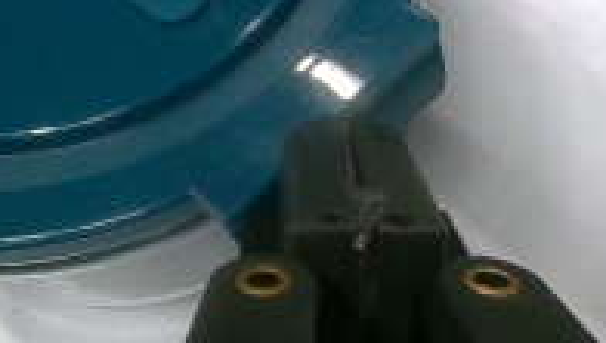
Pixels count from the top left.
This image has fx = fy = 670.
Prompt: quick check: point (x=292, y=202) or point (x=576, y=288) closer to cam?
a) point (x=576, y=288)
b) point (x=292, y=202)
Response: b)

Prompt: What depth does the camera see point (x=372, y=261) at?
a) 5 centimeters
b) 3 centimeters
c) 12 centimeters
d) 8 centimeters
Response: d)

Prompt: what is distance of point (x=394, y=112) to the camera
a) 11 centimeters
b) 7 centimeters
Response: a)

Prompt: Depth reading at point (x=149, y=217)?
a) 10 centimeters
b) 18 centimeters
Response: a)

